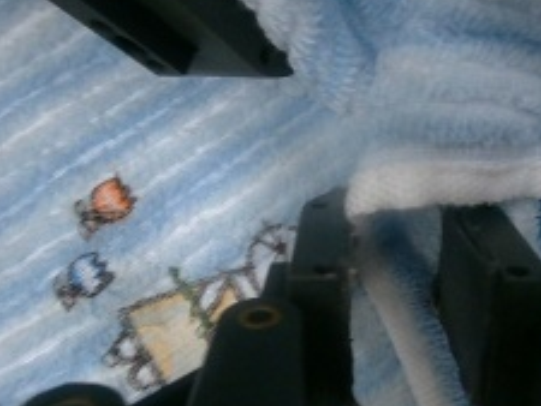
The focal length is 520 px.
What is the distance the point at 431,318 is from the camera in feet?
0.303

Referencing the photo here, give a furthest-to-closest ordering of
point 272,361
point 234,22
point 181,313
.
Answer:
1. point 181,313
2. point 234,22
3. point 272,361

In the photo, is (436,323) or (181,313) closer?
(436,323)

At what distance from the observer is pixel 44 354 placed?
0.405 feet

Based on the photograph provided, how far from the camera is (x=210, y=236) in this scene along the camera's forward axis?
0.385ft

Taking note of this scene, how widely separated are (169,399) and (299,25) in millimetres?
55

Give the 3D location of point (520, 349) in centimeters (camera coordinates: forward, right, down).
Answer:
(6.3, 3.2, 1.9)

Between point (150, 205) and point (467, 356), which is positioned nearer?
point (467, 356)

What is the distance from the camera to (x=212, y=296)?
4.58 inches

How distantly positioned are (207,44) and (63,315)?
0.234ft

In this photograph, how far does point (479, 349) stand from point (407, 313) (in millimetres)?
27

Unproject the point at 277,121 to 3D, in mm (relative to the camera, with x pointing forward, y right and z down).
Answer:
(114, 2, -18)

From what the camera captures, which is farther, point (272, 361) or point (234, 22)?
point (234, 22)

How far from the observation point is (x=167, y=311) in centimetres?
11.8

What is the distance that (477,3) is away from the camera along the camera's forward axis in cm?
8.2

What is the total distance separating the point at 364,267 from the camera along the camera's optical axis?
9.6 cm

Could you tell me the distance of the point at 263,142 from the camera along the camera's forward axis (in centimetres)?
11.6

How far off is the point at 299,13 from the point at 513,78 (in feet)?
0.121

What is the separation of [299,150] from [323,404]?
5.4 cm

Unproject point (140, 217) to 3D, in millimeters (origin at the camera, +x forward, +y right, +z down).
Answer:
(121, -28, 3)

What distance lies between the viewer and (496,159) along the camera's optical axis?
81 millimetres

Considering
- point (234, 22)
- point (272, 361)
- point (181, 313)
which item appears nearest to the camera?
point (272, 361)

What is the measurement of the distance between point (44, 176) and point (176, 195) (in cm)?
3.0
